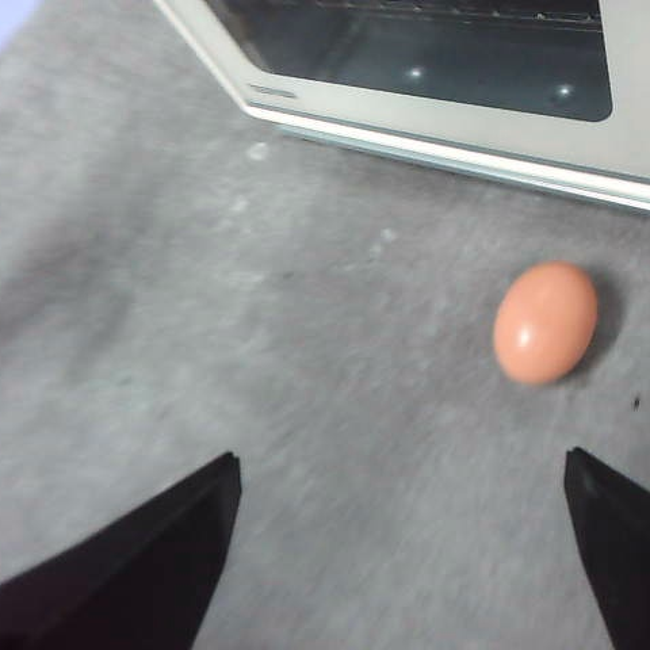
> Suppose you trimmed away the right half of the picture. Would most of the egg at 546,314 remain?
no
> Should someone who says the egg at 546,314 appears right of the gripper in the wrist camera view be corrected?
no
